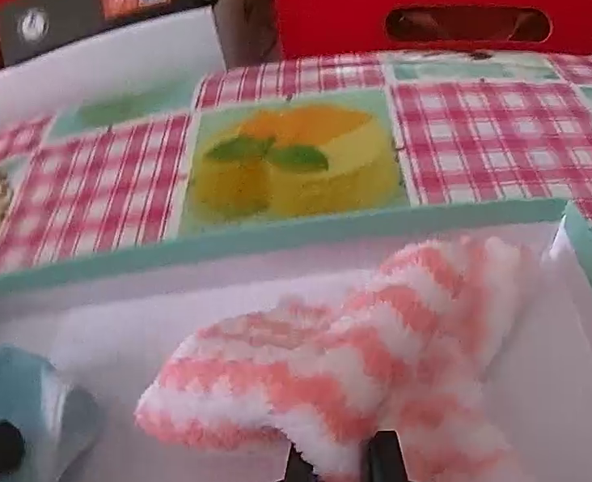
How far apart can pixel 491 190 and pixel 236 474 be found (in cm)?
17.4

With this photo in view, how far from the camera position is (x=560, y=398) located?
154mm

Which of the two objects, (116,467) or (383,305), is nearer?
(383,305)

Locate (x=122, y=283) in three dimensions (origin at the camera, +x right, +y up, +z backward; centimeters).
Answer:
(-7.7, -1.7, -20.9)

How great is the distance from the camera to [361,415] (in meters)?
0.111

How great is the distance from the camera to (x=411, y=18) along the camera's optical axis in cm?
39.2

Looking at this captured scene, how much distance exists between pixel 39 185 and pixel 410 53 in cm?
26.6

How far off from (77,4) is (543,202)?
0.384 meters

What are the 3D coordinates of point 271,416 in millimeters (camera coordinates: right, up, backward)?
(-6, -40, -109)

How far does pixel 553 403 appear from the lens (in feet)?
0.503

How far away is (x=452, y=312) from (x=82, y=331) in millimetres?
161

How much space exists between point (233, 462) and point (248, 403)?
0.061 metres

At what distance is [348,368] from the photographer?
115mm

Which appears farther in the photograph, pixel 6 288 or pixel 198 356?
pixel 6 288

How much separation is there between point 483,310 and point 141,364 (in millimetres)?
134

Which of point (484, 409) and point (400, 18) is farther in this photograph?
point (400, 18)

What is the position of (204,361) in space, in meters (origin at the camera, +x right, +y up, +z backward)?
(-0.028, -0.036, -0.147)

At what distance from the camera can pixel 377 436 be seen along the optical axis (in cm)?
10.9

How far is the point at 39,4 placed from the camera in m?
0.353

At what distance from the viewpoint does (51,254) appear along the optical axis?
0.251 m

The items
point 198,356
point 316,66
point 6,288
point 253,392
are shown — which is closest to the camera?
point 253,392

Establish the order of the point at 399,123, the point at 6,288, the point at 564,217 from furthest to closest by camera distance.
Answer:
the point at 399,123, the point at 6,288, the point at 564,217

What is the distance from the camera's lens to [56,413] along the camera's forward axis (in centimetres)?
15.5
